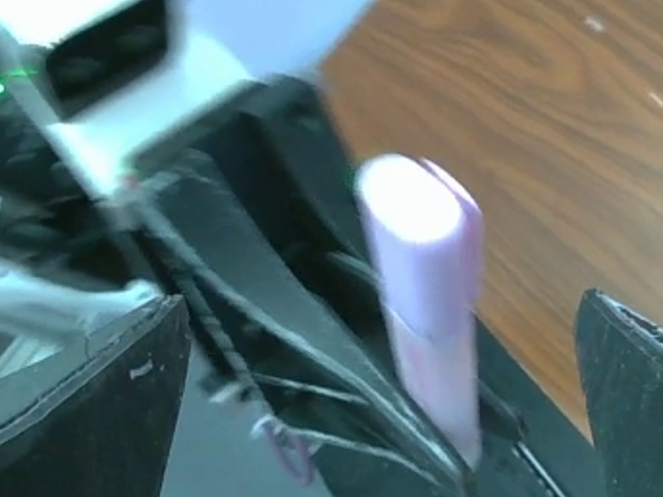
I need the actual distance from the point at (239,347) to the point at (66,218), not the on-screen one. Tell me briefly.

I'd say 0.126 m.

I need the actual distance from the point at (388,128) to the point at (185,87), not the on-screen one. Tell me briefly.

I'd say 0.430 m.

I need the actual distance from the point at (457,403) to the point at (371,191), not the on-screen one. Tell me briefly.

I'd say 0.075 m.

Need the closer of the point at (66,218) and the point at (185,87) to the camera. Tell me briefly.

Pretty sure it's the point at (185,87).

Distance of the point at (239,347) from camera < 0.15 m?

Nope.

